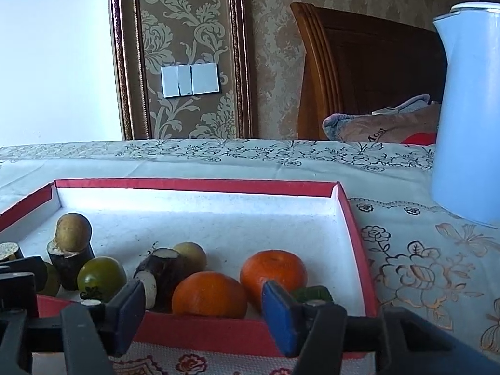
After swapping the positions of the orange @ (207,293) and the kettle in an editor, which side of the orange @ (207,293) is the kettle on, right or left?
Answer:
left
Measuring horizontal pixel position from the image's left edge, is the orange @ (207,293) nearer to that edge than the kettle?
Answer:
yes
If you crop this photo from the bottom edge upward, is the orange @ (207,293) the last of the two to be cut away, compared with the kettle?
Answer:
no
